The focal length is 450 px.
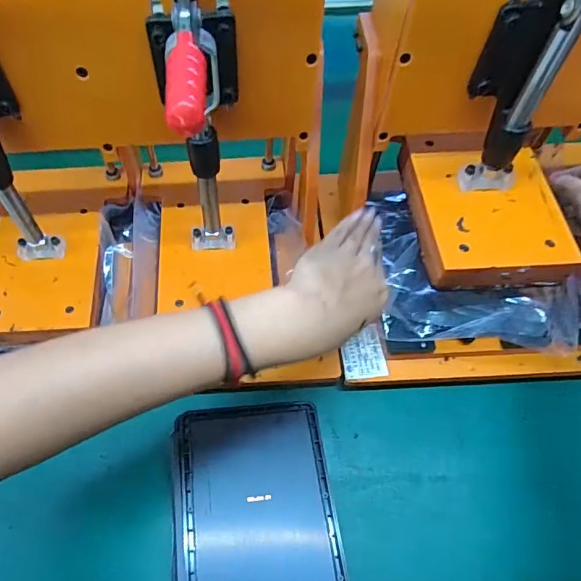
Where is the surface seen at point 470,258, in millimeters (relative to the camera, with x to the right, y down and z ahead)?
(131, -19, 356)

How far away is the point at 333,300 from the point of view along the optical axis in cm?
30.6

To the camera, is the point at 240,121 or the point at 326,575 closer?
the point at 326,575

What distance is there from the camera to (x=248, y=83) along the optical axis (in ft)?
1.148

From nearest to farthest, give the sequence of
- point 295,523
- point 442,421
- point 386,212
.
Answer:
point 295,523 < point 442,421 < point 386,212

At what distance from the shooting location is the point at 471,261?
0.355m

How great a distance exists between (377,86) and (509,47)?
0.089 metres

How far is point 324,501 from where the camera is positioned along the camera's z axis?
13.37 inches

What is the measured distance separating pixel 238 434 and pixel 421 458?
0.163 metres

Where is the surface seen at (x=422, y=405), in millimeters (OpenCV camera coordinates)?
(119, 108, 414)

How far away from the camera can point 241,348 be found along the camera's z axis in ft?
0.853

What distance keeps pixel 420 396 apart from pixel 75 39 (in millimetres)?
401

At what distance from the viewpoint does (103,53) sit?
14.59 inches

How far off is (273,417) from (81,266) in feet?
0.733

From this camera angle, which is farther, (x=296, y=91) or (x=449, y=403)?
(x=449, y=403)

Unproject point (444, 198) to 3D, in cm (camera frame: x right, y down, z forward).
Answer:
(11.9, -6.8, 38.7)

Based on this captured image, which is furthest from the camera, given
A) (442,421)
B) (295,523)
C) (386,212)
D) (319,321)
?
(386,212)

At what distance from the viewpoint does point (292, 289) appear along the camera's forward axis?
0.979 feet

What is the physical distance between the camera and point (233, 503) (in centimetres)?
33.3

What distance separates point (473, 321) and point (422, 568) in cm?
20.9

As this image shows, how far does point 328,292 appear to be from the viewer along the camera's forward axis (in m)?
0.309

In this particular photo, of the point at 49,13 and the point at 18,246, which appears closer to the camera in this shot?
the point at 49,13

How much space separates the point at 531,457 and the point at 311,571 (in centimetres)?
22.3
